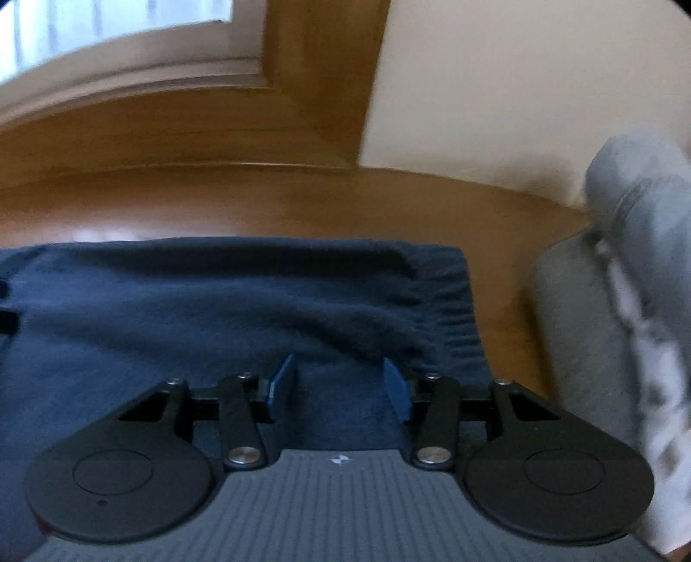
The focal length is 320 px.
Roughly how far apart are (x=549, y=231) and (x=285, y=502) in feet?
1.20

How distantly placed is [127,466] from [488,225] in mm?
311

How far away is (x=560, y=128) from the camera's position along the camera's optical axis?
0.885ft

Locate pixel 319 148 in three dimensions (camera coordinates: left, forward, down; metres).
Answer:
(0.024, 0.277, -0.124)

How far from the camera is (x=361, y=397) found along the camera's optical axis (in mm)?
138

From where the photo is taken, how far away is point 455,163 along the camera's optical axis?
12.51 inches

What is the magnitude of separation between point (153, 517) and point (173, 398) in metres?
0.04

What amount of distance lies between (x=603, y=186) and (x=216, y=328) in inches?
9.14

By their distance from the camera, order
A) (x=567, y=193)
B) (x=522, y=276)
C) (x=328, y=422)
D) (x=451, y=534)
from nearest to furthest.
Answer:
1. (x=451, y=534)
2. (x=328, y=422)
3. (x=522, y=276)
4. (x=567, y=193)

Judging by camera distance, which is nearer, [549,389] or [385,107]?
[549,389]

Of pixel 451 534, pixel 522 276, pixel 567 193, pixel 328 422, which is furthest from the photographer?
pixel 567 193

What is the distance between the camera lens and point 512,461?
0.155ft

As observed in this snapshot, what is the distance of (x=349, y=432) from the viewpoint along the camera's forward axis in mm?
126

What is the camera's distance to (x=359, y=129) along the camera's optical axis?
26.2 centimetres

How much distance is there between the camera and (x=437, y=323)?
0.529ft

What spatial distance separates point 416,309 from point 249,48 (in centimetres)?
33.8

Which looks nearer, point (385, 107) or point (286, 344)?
point (286, 344)

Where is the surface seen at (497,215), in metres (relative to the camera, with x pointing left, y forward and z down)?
(-0.158, 0.294, -0.067)

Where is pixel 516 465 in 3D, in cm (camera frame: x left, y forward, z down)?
(-3.3, 4.6, 3.5)

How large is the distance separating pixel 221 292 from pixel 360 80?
0.666ft

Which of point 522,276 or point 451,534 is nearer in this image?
point 451,534

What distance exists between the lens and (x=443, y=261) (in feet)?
0.58

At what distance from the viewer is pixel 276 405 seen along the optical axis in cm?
9.6
